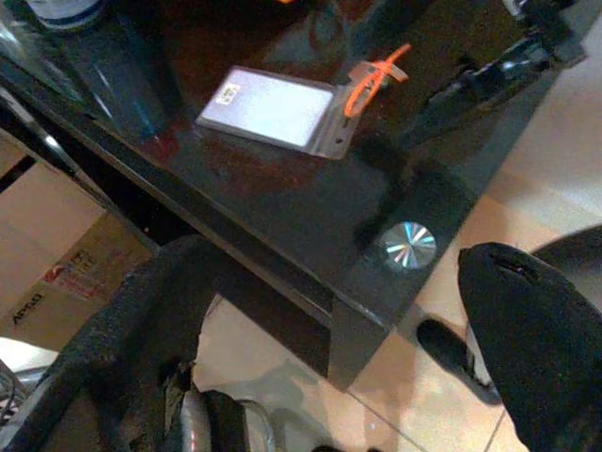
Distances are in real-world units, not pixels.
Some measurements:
Between pixel (182, 356) and pixel (202, 108), the distance is 22.3 centimetres.
Measured in 3D, the distance from pixel (531, 295) to pixel (84, 169) is 68.0 centimetres.
Measured from the camera, pixel (285, 91) is 26.3 centimetres away.
